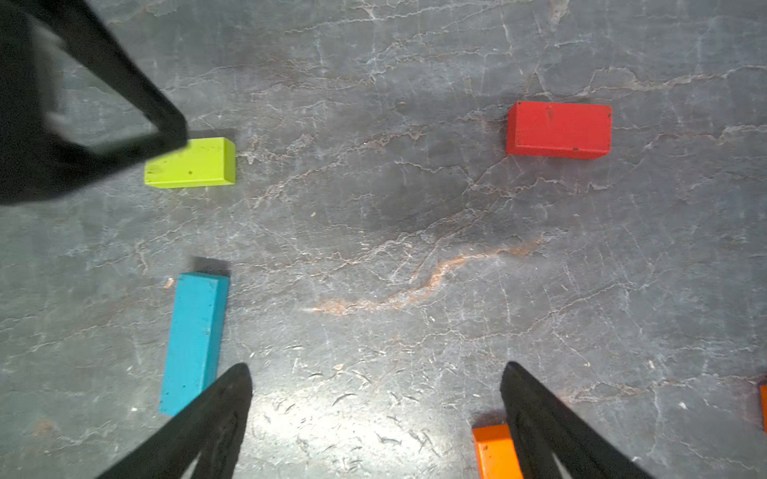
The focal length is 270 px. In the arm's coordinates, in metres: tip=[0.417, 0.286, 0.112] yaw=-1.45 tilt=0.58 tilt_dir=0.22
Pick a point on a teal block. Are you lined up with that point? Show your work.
Teal block: at (201, 290)
Going straight down, the gripper lands at: (388, 325)
Offset right in the image ≈ -0.129 m
Offset up in the image ≈ 0.023 m
Image right, in the arm's axes = (cos(yaw), sin(yaw)) = (cos(-1.45), sin(-1.45)) = (0.121, -0.993)
Image up, in the arm's axes = (-sin(yaw), cos(yaw)) = (0.993, 0.121)
Move = offset right * image right + offset up * image up = -0.129 * (0.121, -0.993) + 0.023 * (0.993, 0.121) = (0.007, 0.131) m
New position = tip + move = (0.417, 0.286) + (0.007, 0.131) = (0.424, 0.417) m
Distance to move = sqrt(0.007^2 + 0.131^2) = 0.131 m
Lined up (within 0.02 m)? 0.131 >= 0.02, so no
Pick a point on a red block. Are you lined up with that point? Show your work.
Red block: at (565, 130)
Going straight down, the gripper lands at: (388, 325)
Offset right in the image ≈ 0.119 m
Offset up in the image ≈ 0.123 m
Image right, in the arm's axes = (cos(yaw), sin(yaw)) = (cos(-1.45), sin(-1.45)) = (0.121, -0.993)
Image up, in the arm's axes = (-sin(yaw), cos(yaw)) = (0.993, 0.121)
Move = offset right * image right + offset up * image up = 0.119 * (0.121, -0.993) + 0.123 * (0.993, 0.121) = (0.137, -0.103) m
New position = tip + move = (0.417, 0.286) + (0.137, -0.103) = (0.554, 0.183) m
Distance to move = sqrt(0.137^2 + (-0.103)^2) = 0.171 m
Lined up (within 0.02 m)? 0.171 >= 0.02, so no
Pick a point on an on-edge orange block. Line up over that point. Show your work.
On-edge orange block: at (493, 444)
Going straight down, the gripper lands at: (388, 325)
Offset right in the image ≈ 0.067 m
Offset up in the image ≈ -0.065 m
Image right, in the arm's axes = (cos(yaw), sin(yaw)) = (cos(-1.45), sin(-1.45)) = (0.121, -0.993)
Image up, in the arm's axes = (-sin(yaw), cos(yaw)) = (0.993, 0.121)
Move = offset right * image right + offset up * image up = 0.067 * (0.121, -0.993) + (-0.065) * (0.993, 0.121) = (-0.056, -0.074) m
New position = tip + move = (0.417, 0.286) + (-0.056, -0.074) = (0.361, 0.212) m
Distance to move = sqrt((-0.056)^2 + (-0.074)^2) = 0.093 m
Lined up before the move (within 0.02 m)? 0.093 >= 0.02, so no
